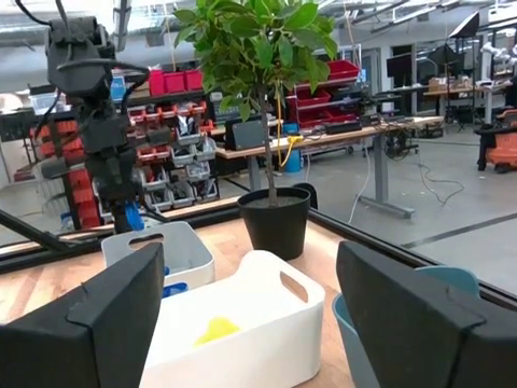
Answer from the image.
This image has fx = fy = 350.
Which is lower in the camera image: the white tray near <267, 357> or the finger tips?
The white tray near <267, 357> is lower in the camera image.
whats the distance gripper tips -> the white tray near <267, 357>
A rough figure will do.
The fingertips are 22cm from the white tray near <267, 357>.
